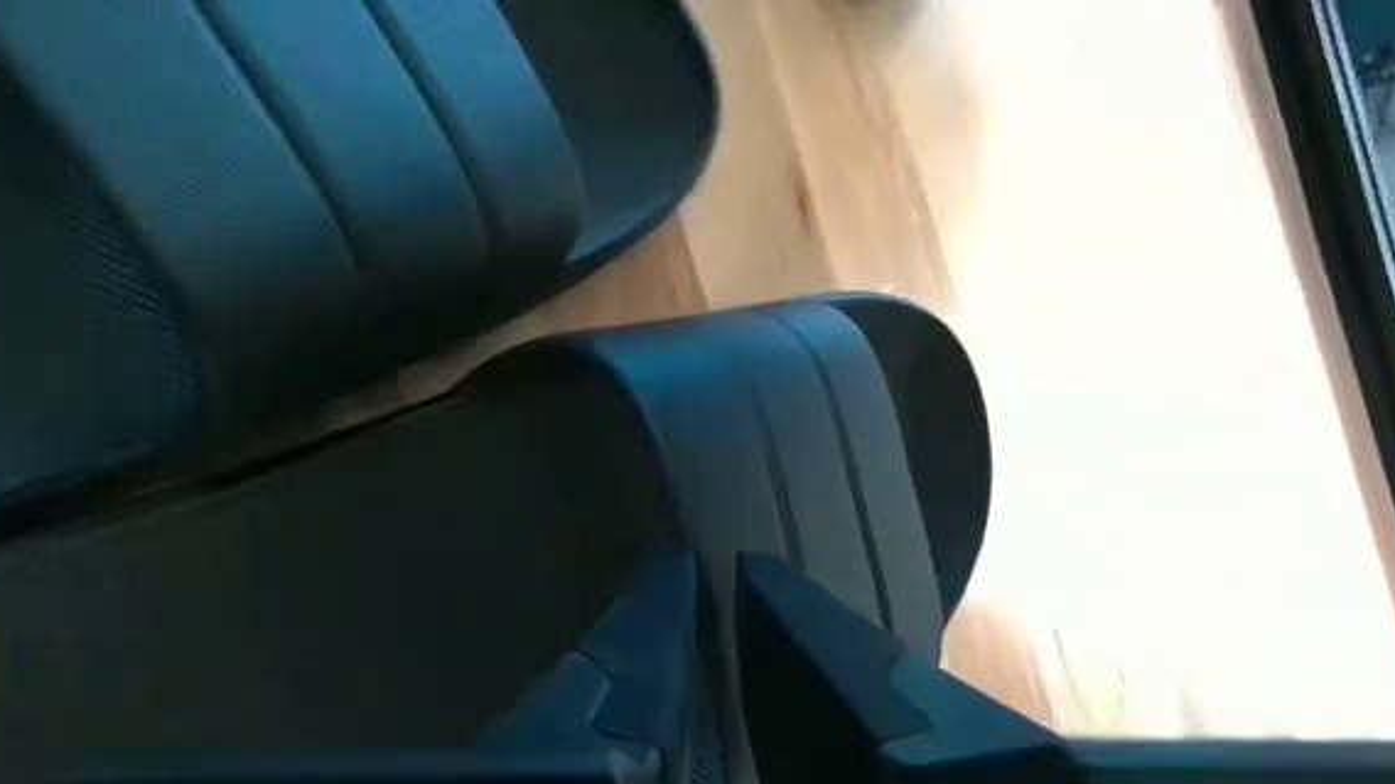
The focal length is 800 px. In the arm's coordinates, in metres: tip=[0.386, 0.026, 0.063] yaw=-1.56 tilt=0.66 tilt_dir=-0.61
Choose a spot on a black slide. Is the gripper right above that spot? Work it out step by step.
Black slide: pixel (782, 468)
Where the gripper would land: (561, 578)
Offset right in the image ≈ 0.012 m
Offset up in the image ≈ 0.018 m
Image right, in the arm's axes = (cos(yaw), sin(yaw)) = (cos(-1.56), sin(-1.56)) = (0.011, -1.000)
Image up, in the arm's axes = (-sin(yaw), cos(yaw)) = (1.000, 0.011)
Move = offset right × image right + offset up × image up = 0.012 × (0.011, -1.000) + 0.018 × (1.000, 0.011) = (0.018, -0.012) m
Target = tip + move = (0.386, 0.026) + (0.018, -0.012) = (0.404, 0.014) m
Length of the move = √(0.018² + (-0.012)²) = 0.022 m
Lined up (within 0.02 m)? 0.022 ≥ 0.02, so no
